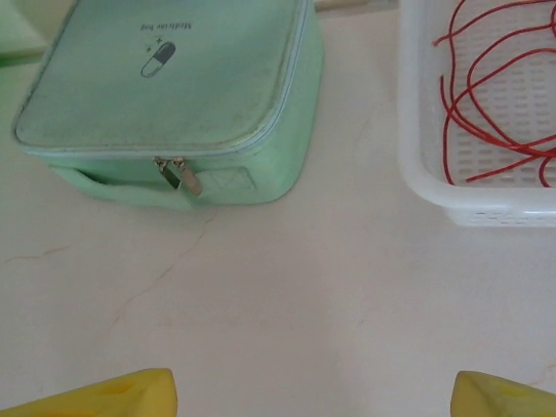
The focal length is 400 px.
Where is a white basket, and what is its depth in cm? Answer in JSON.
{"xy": [419, 154], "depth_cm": 23.7}
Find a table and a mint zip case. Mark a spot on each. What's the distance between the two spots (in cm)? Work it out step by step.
Table: pixel (311, 297), depth ≈ 32.4 cm
Mint zip case: pixel (179, 83), depth ≈ 33.3 cm
Offset across the image ≈ 20.8 cm
Depth offset = 33.3 - 32.4 = 0.9 cm
Straight-line distance = sqrt(offset across the image^2 + depth offset^2) = sqrt(20.8^2 + 0.9^2) = 20.8 cm
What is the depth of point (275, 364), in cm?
30.9
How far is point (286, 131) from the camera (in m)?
0.324
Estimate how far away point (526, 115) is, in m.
0.342
